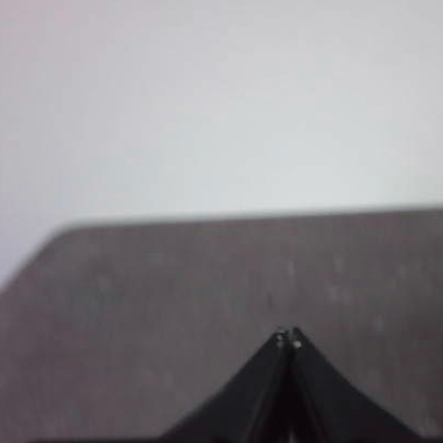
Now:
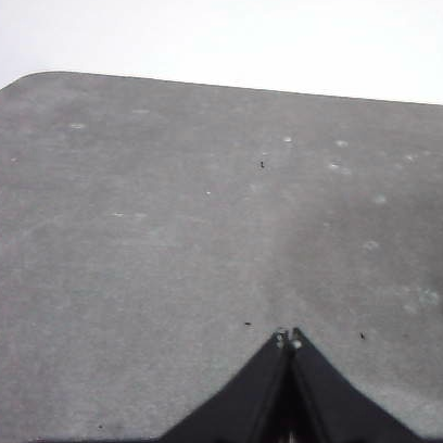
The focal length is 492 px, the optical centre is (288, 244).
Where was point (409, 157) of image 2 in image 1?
[402, 272]
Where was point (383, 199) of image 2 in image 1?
[381, 321]
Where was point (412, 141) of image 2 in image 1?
[402, 253]
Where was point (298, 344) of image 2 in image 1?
on the gripper
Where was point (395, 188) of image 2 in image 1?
[390, 308]
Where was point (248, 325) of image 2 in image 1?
out of view
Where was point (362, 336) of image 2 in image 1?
out of view
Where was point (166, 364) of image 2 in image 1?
out of view
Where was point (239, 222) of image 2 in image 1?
hidden
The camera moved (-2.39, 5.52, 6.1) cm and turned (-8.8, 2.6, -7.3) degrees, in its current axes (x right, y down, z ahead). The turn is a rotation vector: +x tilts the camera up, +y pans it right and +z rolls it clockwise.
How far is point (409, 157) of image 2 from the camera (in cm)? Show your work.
In image 1: (402, 272)
Lens distortion: small
With the camera's turn undone = (402, 272) rotated by (8.8, -2.6, 7.3) degrees = (379, 209)
Shift in y = 209 - 157 = 52 px
Pixels from centre = 209 - 244 = -35 px
Depth = (focal length * move down - pixels from centre * move ahead) / shift = (492 * 5.52 - (-35) * 6.1) / 52 = (2715.84 - (-213.5)) / 52 = 2929.34 / 52 = 56.3 cm
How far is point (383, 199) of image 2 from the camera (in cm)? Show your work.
In image 1: (381, 321)
Lens distortion: small
With the camera's turn undone = (381, 321) rotated by (8.8, -2.6, 7.3) degrees = (351, 254)
Shift in y = 254 - 199 = 55 px
Pixels from centre = 254 - 244 = 10 px
Depth = (focal length * move down - pixels from centre * move ahead) / shift = (492 * 5.52 - 10 * 6.1) / 55 = (2715.84 - 61) / 55 = 2654.84 / 55 = 48.3 cm
